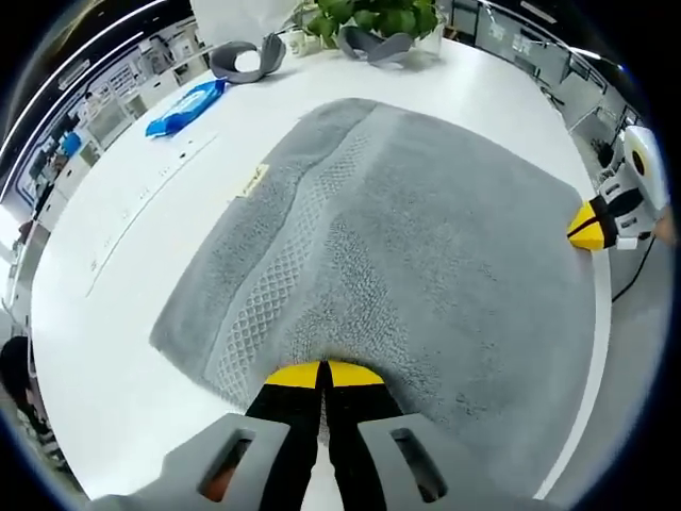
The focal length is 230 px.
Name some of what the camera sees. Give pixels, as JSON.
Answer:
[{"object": "round white table", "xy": [129, 318]}]

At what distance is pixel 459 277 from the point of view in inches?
5.22

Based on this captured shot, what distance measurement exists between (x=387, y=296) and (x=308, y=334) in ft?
0.17

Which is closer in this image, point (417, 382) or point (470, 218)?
point (417, 382)

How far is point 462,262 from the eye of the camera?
0.14 meters

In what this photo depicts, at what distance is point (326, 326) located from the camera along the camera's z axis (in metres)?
0.12

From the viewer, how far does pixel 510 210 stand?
15.6 cm

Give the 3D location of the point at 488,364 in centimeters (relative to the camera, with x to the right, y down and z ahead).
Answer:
(9.8, 6.6, 10.5)

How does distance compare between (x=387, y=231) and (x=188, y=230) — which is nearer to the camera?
(x=387, y=231)

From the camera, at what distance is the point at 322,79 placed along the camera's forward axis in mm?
301

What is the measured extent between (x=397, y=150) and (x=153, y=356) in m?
0.28

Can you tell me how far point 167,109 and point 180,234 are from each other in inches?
20.98

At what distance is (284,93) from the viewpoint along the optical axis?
0.929 ft

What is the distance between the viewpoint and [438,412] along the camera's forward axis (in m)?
0.10

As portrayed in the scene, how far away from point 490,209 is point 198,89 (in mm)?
560

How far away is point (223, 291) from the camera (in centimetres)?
13.8

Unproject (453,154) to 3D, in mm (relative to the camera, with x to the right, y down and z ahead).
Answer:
(123, -106, 188)

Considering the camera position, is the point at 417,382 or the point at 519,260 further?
the point at 519,260
